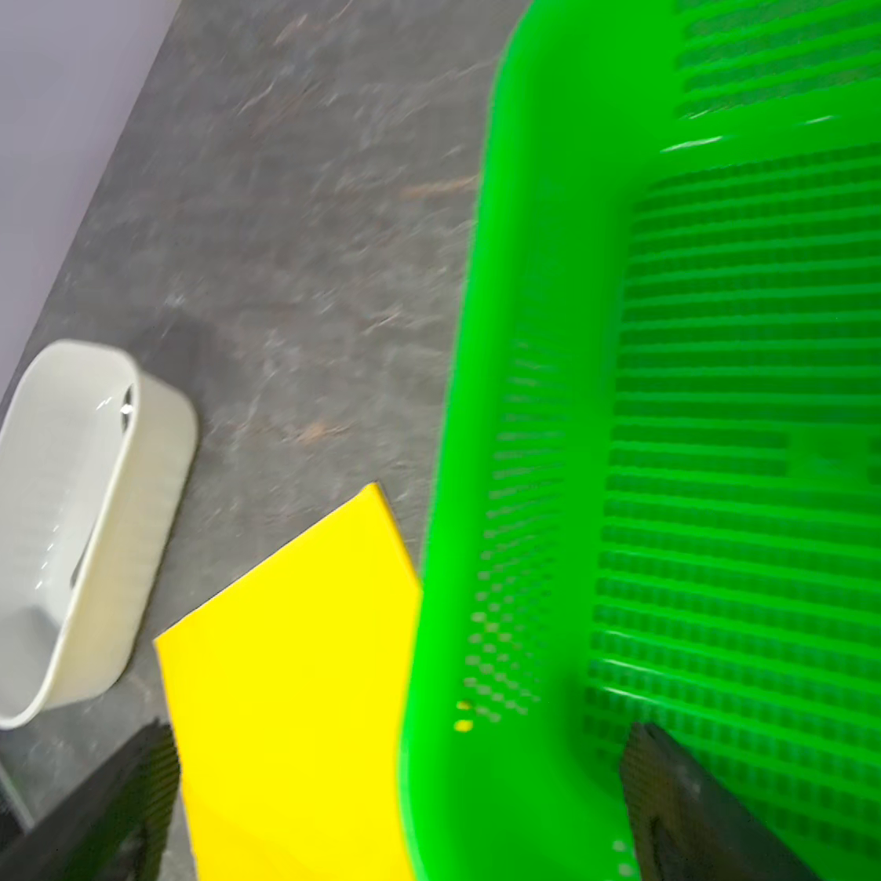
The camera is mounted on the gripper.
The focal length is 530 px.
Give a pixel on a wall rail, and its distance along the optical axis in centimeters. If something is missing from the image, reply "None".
None

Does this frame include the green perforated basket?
yes

